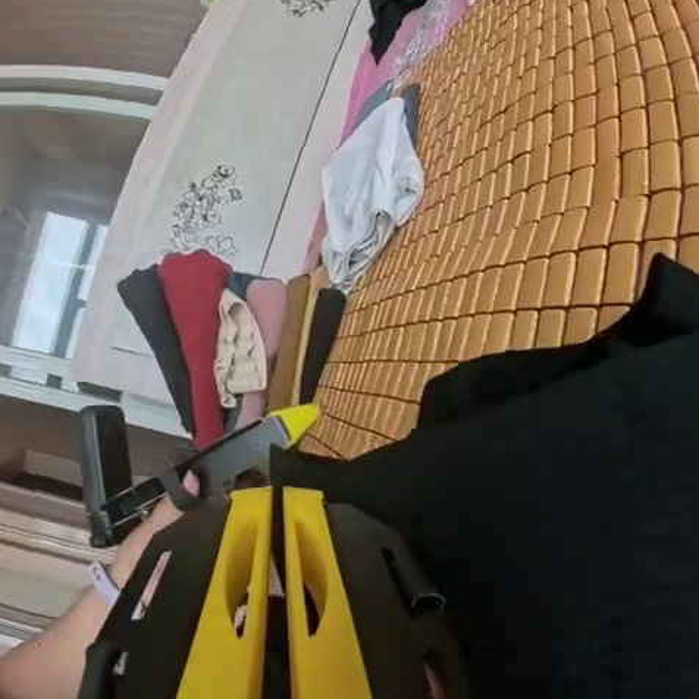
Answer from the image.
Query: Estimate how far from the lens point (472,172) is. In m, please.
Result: The depth is 0.387m.
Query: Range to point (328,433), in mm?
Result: Close to 526mm.
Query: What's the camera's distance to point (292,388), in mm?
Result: Its depth is about 596mm.
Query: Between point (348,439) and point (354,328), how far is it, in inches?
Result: Roughly 6.5in.
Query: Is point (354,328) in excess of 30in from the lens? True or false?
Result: False.
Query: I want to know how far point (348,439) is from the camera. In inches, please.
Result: 18.0in, roughly.
